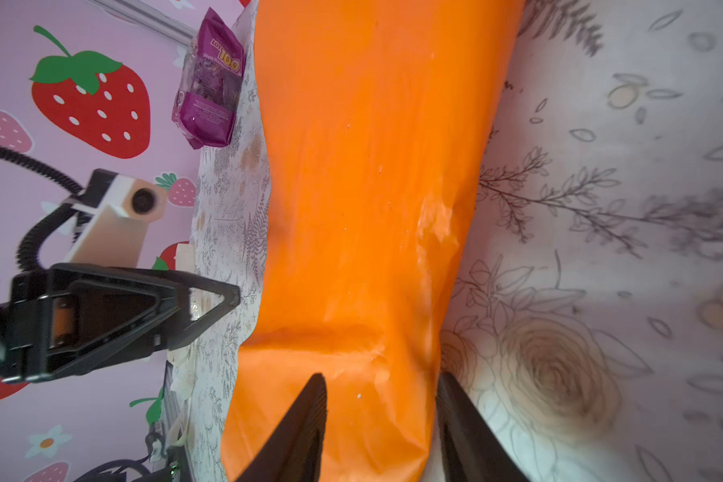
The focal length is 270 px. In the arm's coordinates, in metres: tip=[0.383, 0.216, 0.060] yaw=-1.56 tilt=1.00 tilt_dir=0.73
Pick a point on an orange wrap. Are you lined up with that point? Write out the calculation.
Orange wrap: pixel (382, 76)
Where the gripper would land, going straight down: (422, 375)
Error right in the image ~ -0.002 m
Error up in the image ~ 0.123 m
Image right, in the arm's axes = (cos(yaw), sin(yaw)) = (cos(-1.56), sin(-1.56)) = (0.011, -1.000)
Image up, in the arm's axes = (-sin(yaw), cos(yaw)) = (1.000, 0.011)
Move = error right * image right + error up * image up = -0.002 * (0.011, -1.000) + 0.123 * (1.000, 0.011) = (0.123, 0.003) m
New position = tip + move = (0.383, 0.216) + (0.123, 0.003) = (0.506, 0.219) m
Distance to move = sqrt(0.123**2 + 0.003**2) = 0.123 m
Lined up (within 0.02 m)? 0.123 >= 0.02, so no
